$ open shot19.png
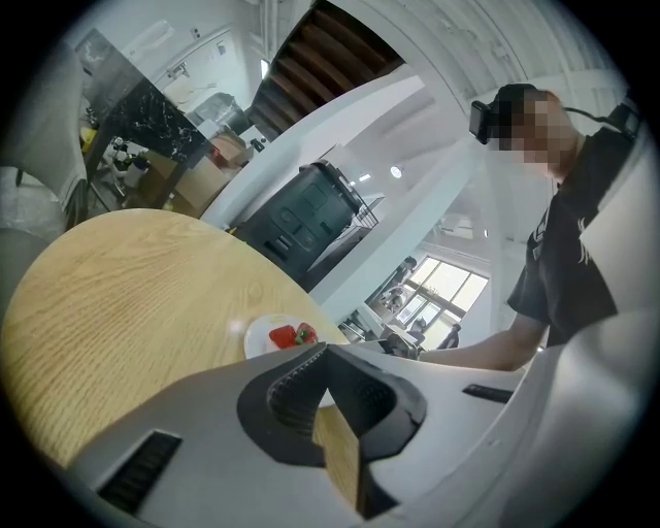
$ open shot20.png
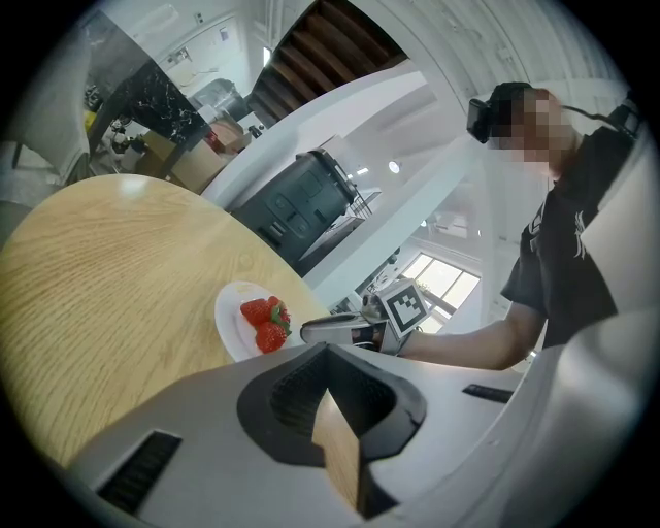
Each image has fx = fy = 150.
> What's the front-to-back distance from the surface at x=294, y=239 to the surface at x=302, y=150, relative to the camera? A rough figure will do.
274 mm
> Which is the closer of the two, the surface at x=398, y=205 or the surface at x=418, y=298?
the surface at x=418, y=298
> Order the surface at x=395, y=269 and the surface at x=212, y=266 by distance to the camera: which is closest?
the surface at x=212, y=266
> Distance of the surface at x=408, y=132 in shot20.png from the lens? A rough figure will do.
3940 mm
